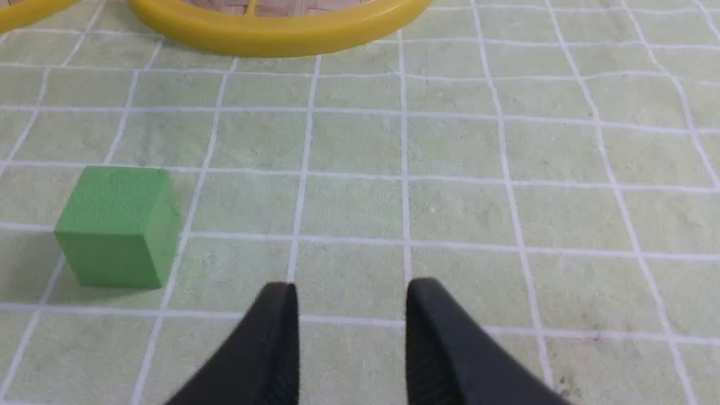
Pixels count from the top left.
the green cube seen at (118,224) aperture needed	5.0 centimeters.
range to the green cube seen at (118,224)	23.6 centimeters.
